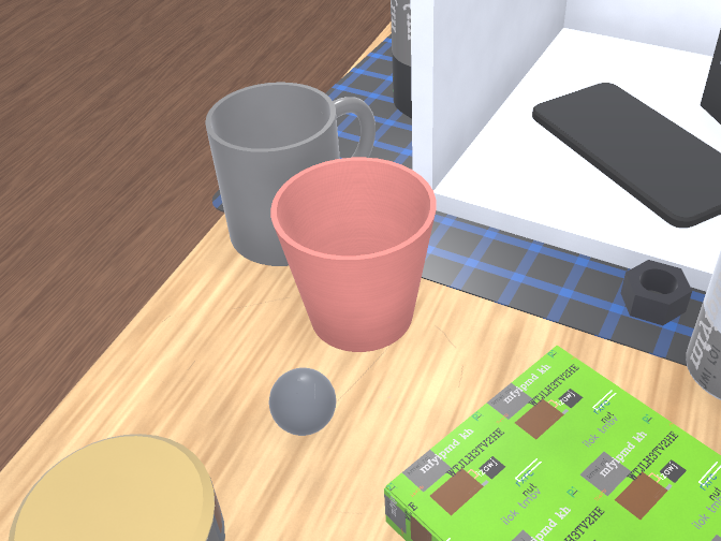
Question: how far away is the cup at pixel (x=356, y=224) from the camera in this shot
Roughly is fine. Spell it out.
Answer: eighteen inches

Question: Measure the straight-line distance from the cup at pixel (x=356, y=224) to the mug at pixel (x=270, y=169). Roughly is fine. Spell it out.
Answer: two inches

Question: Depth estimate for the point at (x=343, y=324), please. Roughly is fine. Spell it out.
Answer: sixteen inches

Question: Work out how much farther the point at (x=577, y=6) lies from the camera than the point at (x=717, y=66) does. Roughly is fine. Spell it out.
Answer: four inches

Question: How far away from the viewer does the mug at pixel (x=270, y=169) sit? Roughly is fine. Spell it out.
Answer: seventeen inches

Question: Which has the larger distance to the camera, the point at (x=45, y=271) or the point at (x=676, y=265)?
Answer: the point at (x=45, y=271)

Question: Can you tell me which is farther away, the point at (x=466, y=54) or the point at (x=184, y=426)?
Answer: the point at (x=466, y=54)

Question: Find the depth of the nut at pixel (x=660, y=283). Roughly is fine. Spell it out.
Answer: eighteen inches

